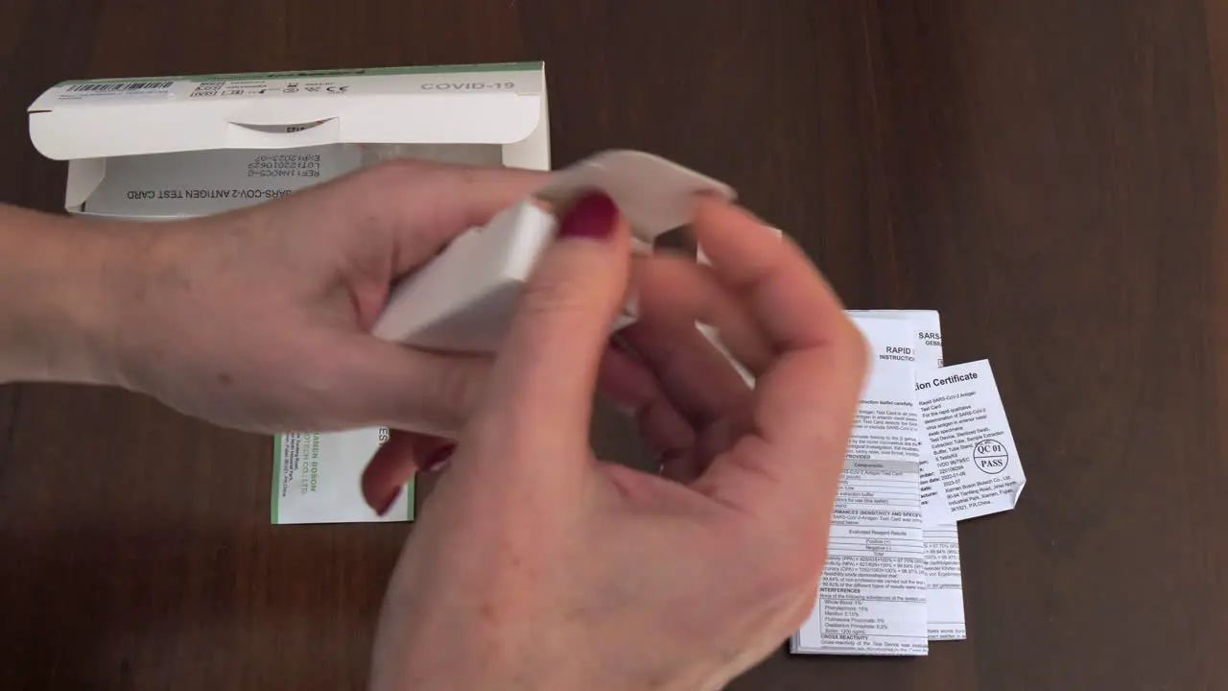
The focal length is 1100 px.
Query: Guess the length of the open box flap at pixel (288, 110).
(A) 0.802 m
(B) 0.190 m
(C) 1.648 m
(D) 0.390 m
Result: (B) 0.190 m
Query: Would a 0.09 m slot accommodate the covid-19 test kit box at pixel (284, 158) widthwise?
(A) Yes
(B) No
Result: (B) No
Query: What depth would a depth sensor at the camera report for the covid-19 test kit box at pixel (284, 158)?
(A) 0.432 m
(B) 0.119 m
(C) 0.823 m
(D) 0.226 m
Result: (A) 0.432 m
